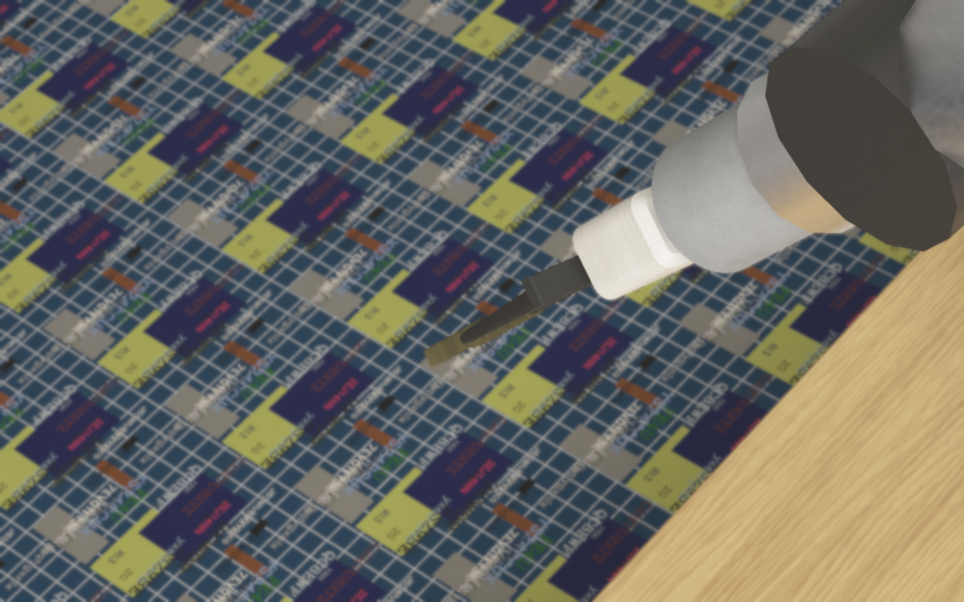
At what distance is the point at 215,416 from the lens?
7.937 ft

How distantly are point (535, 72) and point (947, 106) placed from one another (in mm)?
1835

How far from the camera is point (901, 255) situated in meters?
2.409

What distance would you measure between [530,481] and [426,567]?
0.114 m

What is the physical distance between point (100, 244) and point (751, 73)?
609 mm

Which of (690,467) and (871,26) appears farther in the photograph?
(690,467)

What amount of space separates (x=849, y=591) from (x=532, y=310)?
1.432 ft

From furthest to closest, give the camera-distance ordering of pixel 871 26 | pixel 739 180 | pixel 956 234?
pixel 956 234 → pixel 739 180 → pixel 871 26

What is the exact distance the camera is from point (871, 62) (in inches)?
33.13

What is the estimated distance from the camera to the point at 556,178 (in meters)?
2.536

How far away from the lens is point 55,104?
8.895 ft

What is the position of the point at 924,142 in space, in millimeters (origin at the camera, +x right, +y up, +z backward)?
(130, 47, -840)

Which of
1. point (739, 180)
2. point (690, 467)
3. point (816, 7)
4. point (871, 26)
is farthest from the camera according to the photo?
point (816, 7)

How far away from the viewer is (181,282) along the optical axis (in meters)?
2.529

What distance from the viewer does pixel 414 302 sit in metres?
2.467

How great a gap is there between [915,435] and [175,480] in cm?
102.6

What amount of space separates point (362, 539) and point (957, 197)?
4.904 ft

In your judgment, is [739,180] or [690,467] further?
[690,467]

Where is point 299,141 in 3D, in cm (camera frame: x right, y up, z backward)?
(-16.8, 14.7, -262.3)

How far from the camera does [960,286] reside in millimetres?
1537

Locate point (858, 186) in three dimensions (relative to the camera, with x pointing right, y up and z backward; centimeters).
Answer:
(11.7, 3.5, -88.5)

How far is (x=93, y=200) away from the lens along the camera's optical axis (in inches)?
103.01

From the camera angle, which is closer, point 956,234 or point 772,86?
point 772,86
